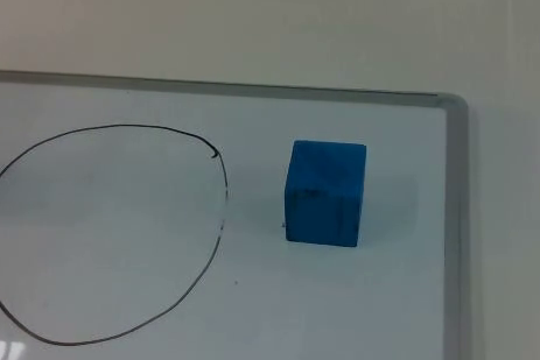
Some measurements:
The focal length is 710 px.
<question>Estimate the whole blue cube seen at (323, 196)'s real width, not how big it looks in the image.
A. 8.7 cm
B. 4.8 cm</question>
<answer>B</answer>
